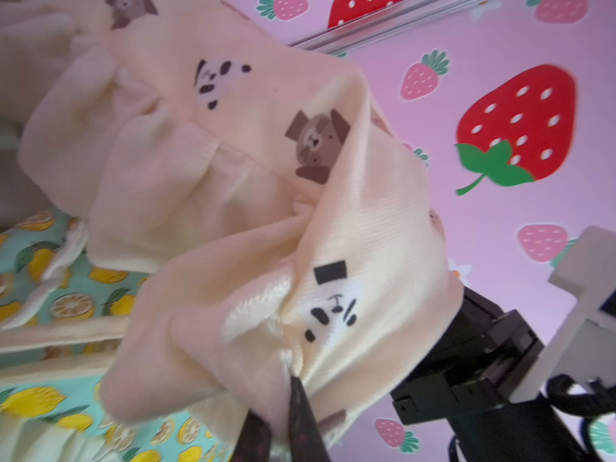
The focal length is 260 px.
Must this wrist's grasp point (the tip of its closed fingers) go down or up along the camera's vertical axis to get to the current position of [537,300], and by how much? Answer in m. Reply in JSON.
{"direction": "down", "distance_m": 0.061}

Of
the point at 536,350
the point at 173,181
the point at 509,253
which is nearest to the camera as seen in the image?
the point at 173,181

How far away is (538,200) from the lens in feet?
1.575

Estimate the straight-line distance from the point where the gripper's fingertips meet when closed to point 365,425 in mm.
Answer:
657

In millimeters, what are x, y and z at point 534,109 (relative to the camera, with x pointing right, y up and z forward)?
(374, 190, 473)

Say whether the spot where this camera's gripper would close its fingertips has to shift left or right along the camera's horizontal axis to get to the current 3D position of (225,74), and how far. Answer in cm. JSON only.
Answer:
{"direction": "left", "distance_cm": 3.4}

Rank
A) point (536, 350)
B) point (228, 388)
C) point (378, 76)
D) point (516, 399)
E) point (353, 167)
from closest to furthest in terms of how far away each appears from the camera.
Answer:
point (228, 388) < point (353, 167) < point (516, 399) < point (536, 350) < point (378, 76)

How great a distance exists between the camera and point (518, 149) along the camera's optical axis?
0.483 metres

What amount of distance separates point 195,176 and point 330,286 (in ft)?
0.274

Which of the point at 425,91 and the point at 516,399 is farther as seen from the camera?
the point at 425,91

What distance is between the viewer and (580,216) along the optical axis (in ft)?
1.523

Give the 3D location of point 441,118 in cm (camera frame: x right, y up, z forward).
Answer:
(24.7, 19.7, 51.7)

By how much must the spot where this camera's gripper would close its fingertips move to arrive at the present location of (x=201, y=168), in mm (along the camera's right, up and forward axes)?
(-44, 82, 30)

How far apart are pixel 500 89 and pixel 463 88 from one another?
0.055 m

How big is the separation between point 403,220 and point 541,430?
0.130 meters

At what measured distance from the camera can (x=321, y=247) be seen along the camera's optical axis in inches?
3.53

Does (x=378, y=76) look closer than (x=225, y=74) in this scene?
No

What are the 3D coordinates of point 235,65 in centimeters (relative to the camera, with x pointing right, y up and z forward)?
(-3.8, 8.0, 13.2)

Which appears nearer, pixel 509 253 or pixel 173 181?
pixel 173 181

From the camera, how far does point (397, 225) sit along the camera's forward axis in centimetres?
10.6

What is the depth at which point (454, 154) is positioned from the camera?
0.514 m

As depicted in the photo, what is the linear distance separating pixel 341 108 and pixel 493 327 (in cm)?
15.1

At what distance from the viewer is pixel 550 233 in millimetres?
478

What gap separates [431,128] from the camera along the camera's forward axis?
52.3 cm

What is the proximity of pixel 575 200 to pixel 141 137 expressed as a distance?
0.619 meters

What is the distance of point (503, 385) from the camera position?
5.75 inches
